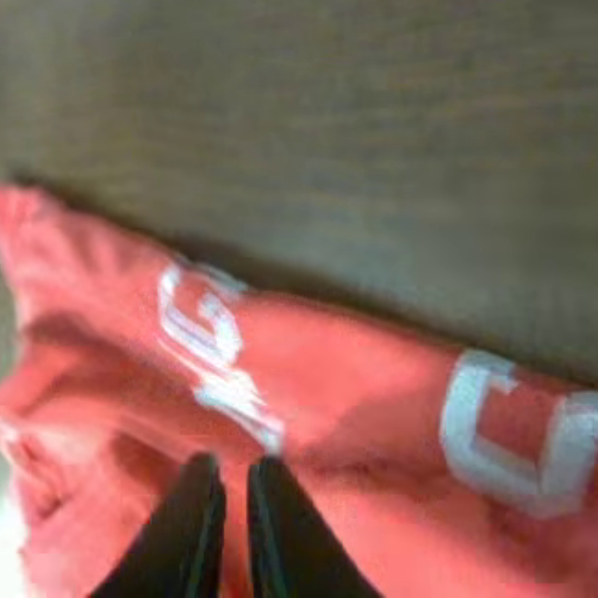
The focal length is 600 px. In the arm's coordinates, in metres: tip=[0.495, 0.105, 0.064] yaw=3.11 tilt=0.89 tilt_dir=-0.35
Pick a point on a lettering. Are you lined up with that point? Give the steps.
Lettering: at (573, 450)
Where the gripper would land, going straight down: (444, 388)
Offset right in the image ≈ 0.028 m
Offset up in the image ≈ -0.004 m
Image right, in the arm's axes = (cos(yaw), sin(yaw)) = (cos(3.11), sin(3.11)) = (-1.000, 0.032)
Image up, in the arm's axes = (-sin(yaw), cos(yaw)) = (-0.032, -1.000)
Move = offset right * image right + offset up * image up = 0.028 * (-1.000, 0.032) + (-0.004) * (-0.032, -1.000) = (-0.028, 0.005) m
Goal = tip + move = (0.495, 0.105) + (-0.028, 0.005) = (0.467, 0.110) m
Distance to move = sqrt((-0.028)^2 + 0.005^2) = 0.028 m
Lined up (within 0.02 m)? 0.028 >= 0.02, so no
